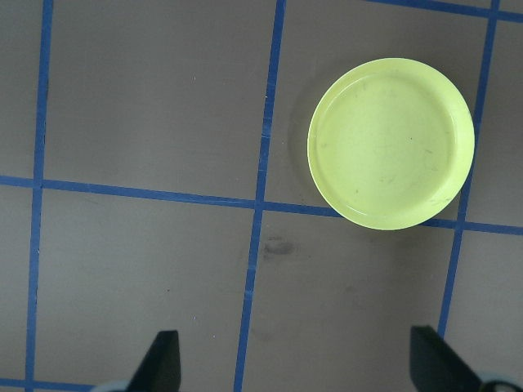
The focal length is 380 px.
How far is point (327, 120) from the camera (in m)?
0.413
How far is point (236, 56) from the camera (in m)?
0.405
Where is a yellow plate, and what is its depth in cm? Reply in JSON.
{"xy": [391, 139], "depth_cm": 42.1}
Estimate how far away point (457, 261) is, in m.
0.446
